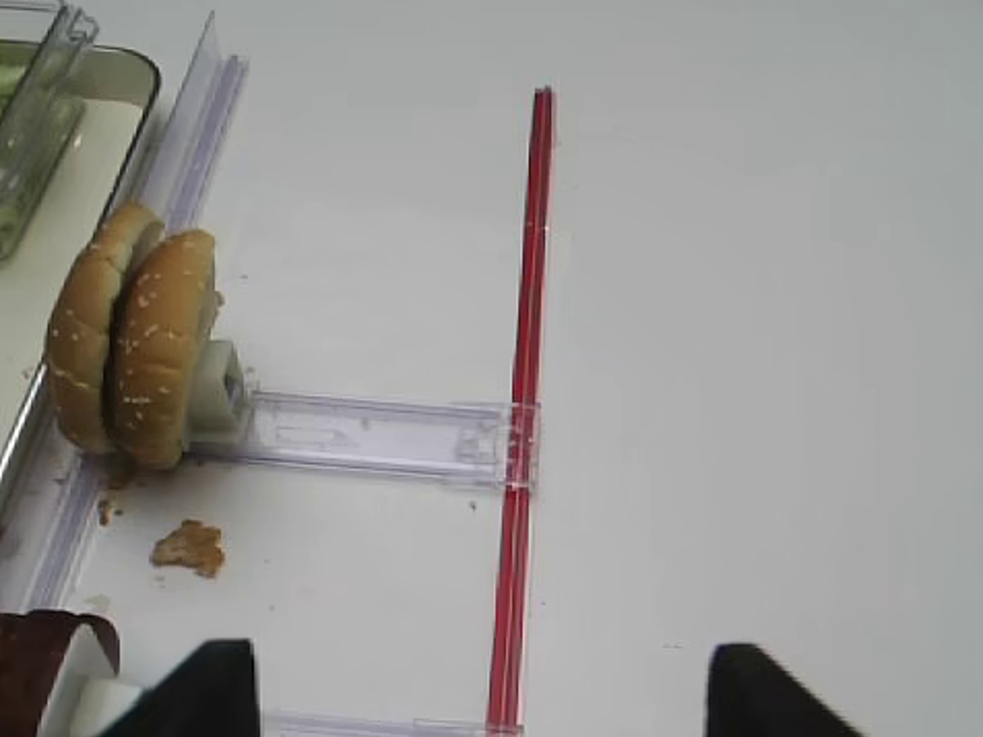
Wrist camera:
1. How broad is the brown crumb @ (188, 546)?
25 mm
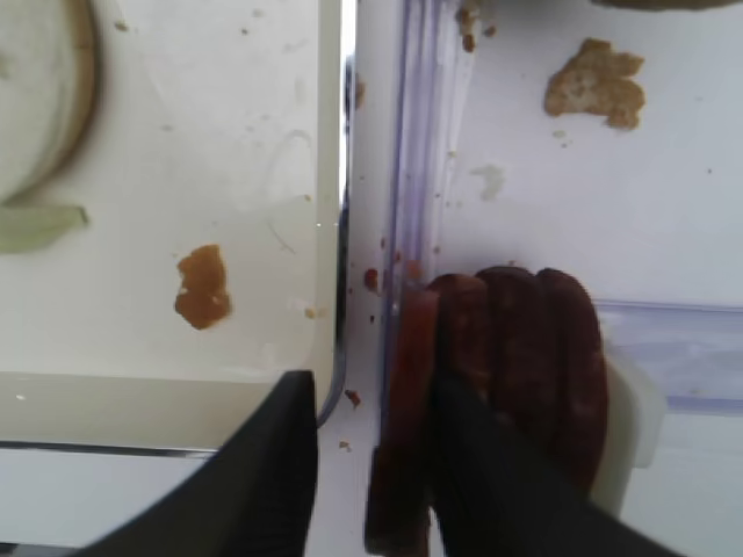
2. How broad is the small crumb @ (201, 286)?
14 mm
